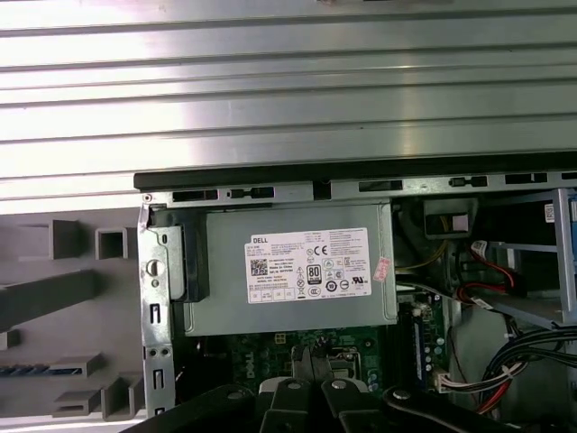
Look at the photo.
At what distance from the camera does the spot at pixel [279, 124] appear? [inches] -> 15.1
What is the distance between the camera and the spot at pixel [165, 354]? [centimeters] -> 20.7
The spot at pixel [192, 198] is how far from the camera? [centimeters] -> 21.4
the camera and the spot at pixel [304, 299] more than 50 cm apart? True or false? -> false
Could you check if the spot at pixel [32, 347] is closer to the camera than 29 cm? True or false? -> false
